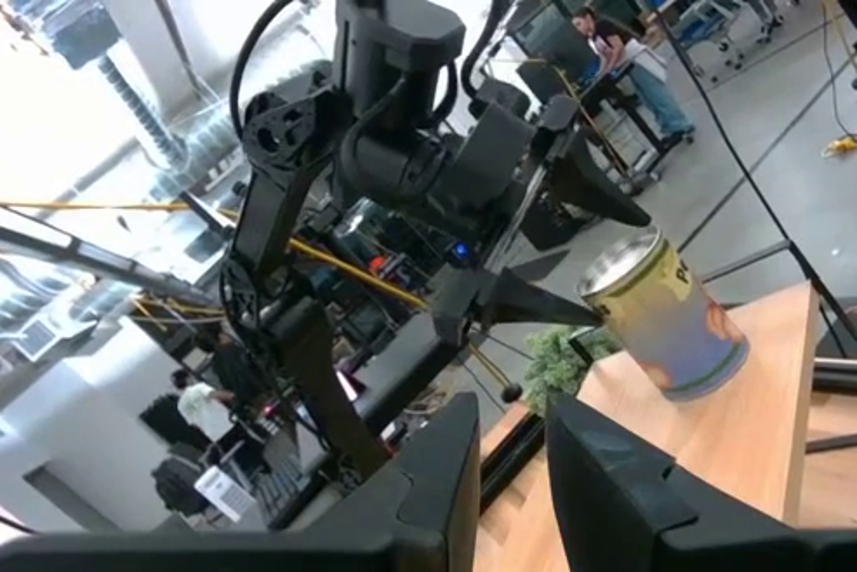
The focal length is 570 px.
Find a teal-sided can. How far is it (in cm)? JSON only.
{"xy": [671, 327], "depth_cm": 34.5}
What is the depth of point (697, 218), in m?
3.319
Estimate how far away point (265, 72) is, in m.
4.032
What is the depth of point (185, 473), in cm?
360.8
